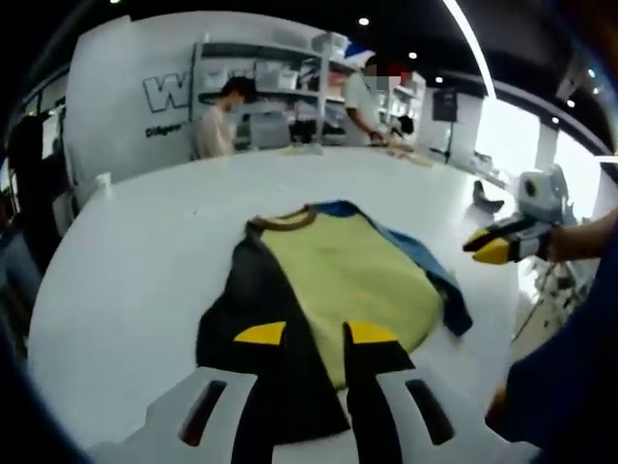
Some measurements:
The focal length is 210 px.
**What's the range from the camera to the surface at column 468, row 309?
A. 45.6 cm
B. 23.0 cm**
B.

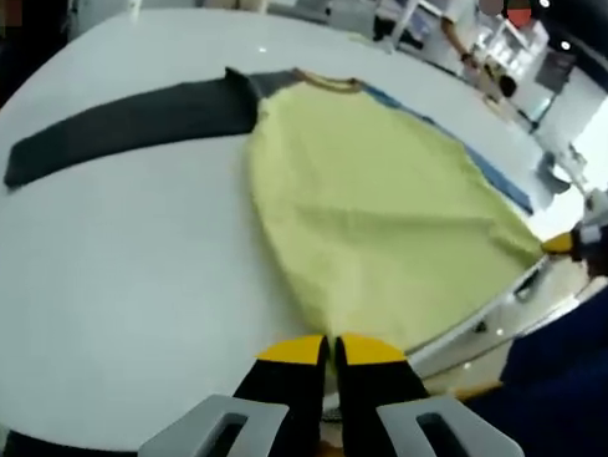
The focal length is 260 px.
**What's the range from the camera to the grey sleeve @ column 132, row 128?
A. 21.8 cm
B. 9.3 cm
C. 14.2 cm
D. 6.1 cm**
A.

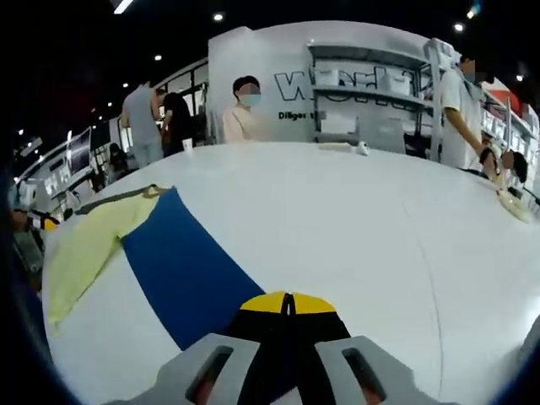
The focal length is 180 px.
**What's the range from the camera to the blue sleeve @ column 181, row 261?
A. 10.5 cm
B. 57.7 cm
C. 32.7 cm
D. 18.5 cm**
D.

